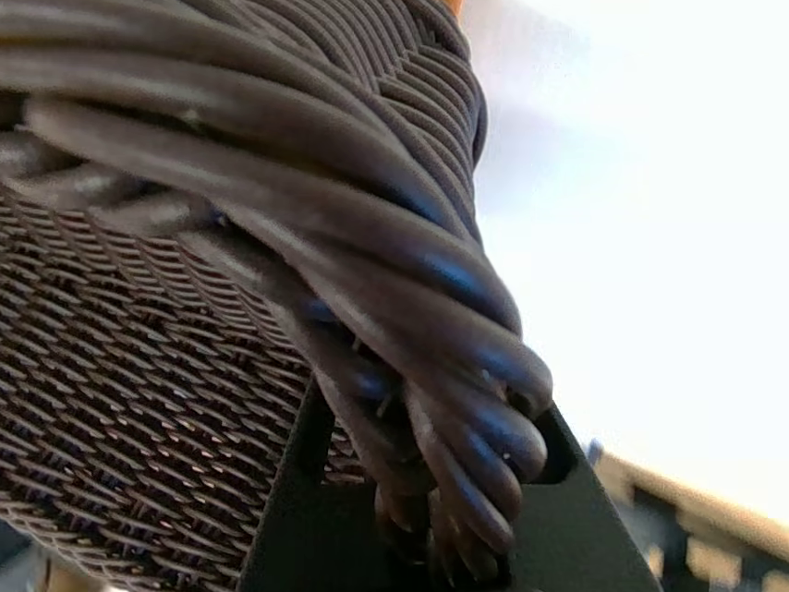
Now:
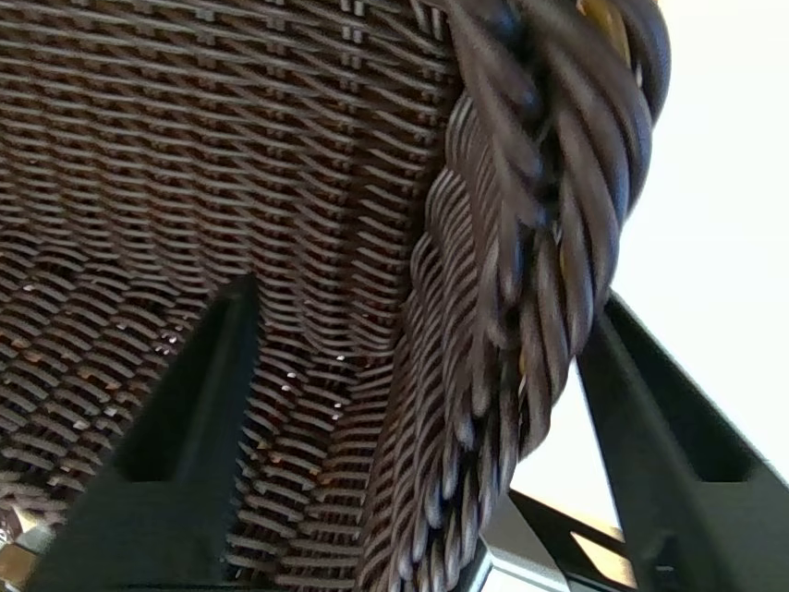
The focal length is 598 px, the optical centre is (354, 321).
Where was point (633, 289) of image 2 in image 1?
[565, 204]
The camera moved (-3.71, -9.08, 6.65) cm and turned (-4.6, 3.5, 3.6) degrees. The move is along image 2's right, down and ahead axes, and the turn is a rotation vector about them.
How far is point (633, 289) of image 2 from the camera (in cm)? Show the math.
Match in image 1: (565, 204)
Lens distortion: small
With the camera's turn undone = (565, 204) rotated by (4.6, -3.5, -3.6) degrees = (519, 144)
Disparity in y = 144 - 289 = -145 px
Pixels from centre = 144 - 321 = -177 px
Depth = (focal length · move down - pixels from centre · move ahead) / disparity = (598 · (-9.08) - (-177) · 6.65) / (-145) = (-5429.84 - (-1177.05)) / (-145) = -4252.79 / (-145) = 29.3 cm
